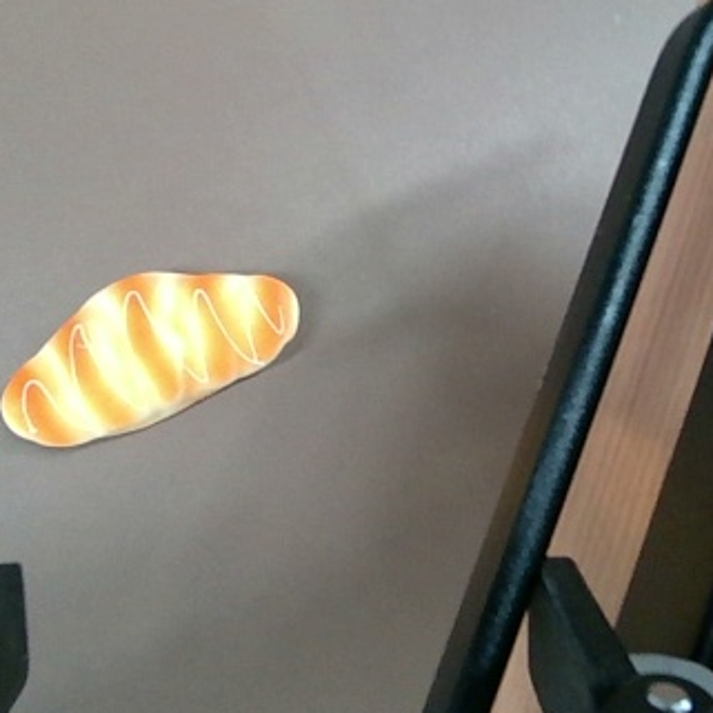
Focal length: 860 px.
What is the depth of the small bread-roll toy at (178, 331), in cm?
37.1
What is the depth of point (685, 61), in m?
0.147
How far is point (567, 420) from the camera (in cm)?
13.8
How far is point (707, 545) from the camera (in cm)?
14.7
